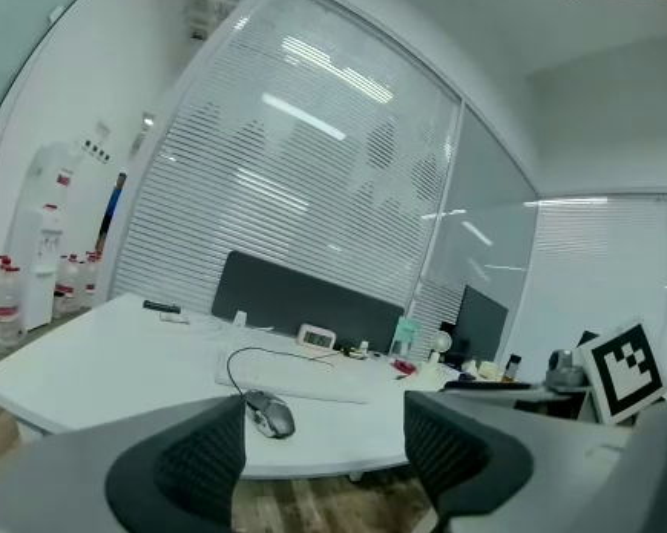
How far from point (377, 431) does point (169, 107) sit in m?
1.134

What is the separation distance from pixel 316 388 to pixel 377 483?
3.729ft

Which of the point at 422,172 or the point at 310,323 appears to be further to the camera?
the point at 422,172

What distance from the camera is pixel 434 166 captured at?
118.3 centimetres

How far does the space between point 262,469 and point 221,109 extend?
1049 mm

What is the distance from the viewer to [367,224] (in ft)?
3.336

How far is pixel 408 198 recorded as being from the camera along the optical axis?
43.74 inches

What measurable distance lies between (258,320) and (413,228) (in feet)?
2.766

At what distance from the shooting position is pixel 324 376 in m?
0.550

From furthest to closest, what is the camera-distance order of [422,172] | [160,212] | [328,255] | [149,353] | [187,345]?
[422,172]
[328,255]
[160,212]
[187,345]
[149,353]

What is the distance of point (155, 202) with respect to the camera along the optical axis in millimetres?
669

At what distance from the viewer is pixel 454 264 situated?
4.133 feet

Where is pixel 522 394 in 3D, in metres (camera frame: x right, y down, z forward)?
(0.142, 0.093, 0.129)

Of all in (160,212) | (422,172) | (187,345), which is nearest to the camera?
(187,345)

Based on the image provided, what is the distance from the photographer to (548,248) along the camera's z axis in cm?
162.4

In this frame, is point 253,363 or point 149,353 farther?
point 253,363

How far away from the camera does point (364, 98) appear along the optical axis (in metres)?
0.983

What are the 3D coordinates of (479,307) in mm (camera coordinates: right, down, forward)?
(812, 216, 1150)

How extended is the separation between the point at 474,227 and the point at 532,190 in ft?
3.726

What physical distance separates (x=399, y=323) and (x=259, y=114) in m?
1.075

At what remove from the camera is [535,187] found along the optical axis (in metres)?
1.696

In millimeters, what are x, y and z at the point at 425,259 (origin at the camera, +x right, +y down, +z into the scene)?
(470, -40, 1140)
